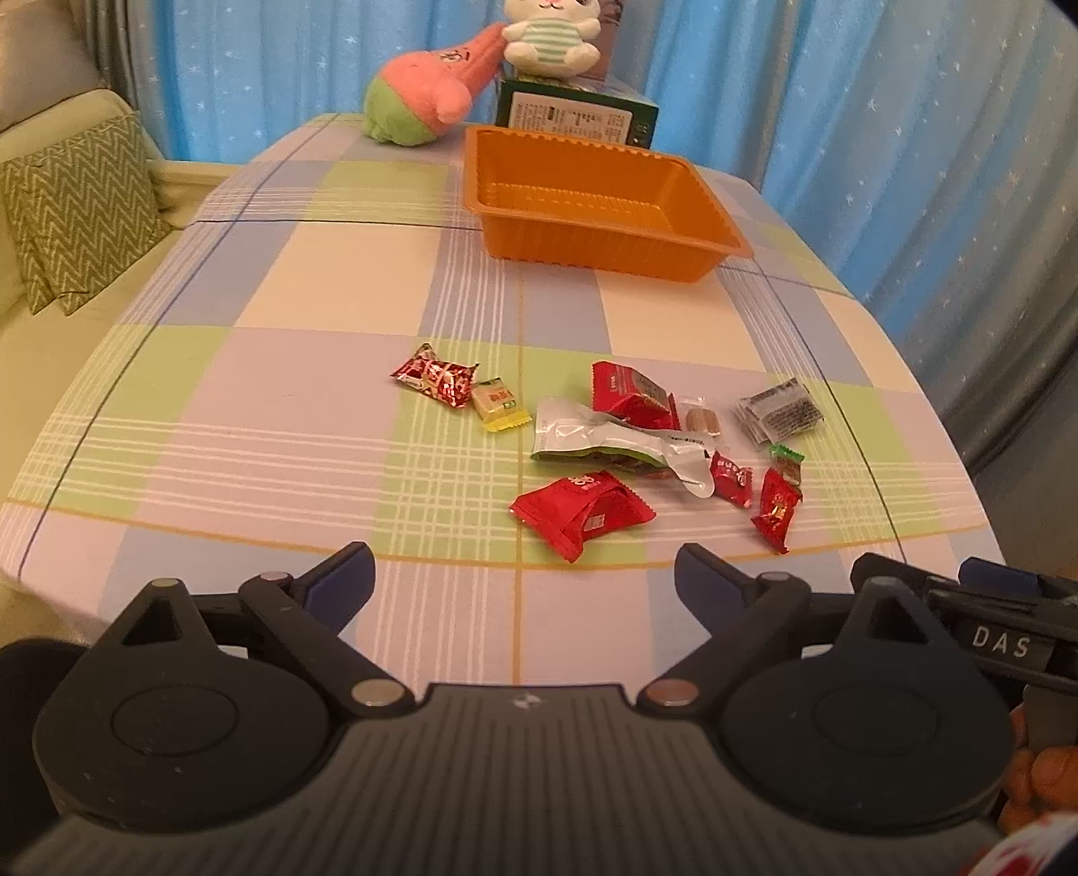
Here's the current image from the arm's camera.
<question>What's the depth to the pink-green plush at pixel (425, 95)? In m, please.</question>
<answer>About 0.548 meters from the camera.</answer>
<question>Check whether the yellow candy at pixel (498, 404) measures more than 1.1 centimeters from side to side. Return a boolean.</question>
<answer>True</answer>
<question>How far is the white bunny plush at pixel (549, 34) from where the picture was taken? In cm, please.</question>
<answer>Somewhere near 48.4 centimeters.</answer>
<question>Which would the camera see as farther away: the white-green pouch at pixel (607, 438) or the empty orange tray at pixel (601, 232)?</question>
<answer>I'd go with the empty orange tray.</answer>
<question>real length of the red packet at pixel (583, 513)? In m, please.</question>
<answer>It's 0.056 meters long.</answer>
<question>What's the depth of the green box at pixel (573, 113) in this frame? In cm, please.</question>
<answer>Maybe 53.8 centimeters.</answer>
